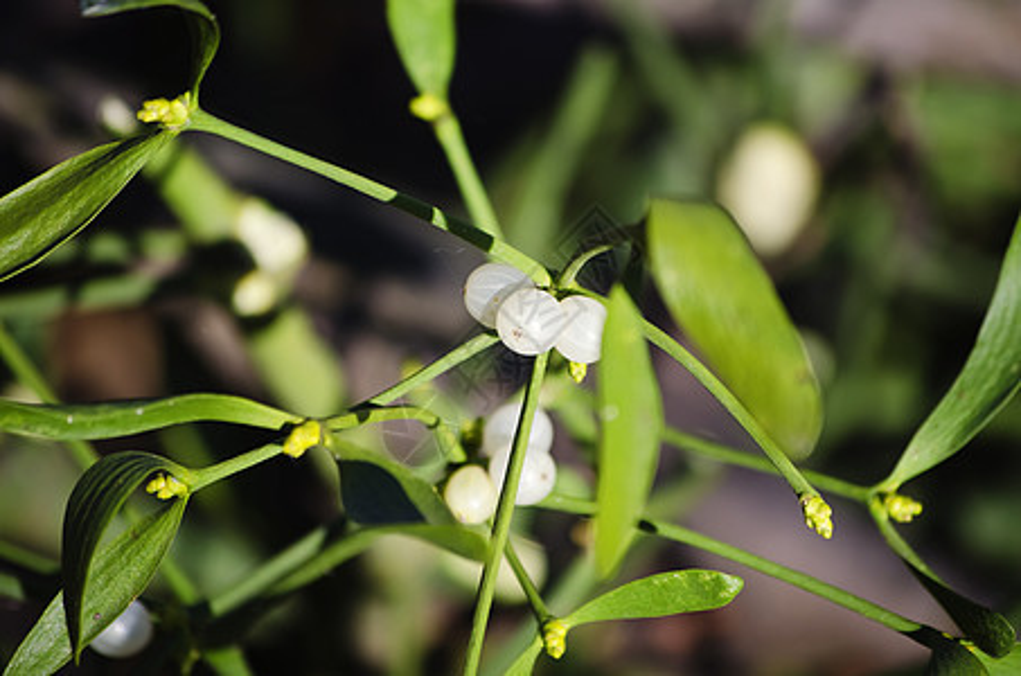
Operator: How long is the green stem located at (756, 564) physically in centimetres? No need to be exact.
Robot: The real-world length of the green stem located at (756, 564) comes to approximately 5 centimetres.
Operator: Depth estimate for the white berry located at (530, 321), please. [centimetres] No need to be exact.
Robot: Relative to the camera, the white berry located at (530, 321) sits at a depth of 19 centimetres.
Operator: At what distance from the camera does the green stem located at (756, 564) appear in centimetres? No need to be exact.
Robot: The distance from the camera to the green stem located at (756, 564) is 21 centimetres.
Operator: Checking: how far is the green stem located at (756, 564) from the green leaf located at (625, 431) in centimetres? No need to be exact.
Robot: From the green stem located at (756, 564) to the green leaf located at (625, 431) it is 5 centimetres.
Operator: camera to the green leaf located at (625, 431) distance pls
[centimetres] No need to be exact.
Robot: Measured from the camera, the green leaf located at (625, 431) is 16 centimetres away.
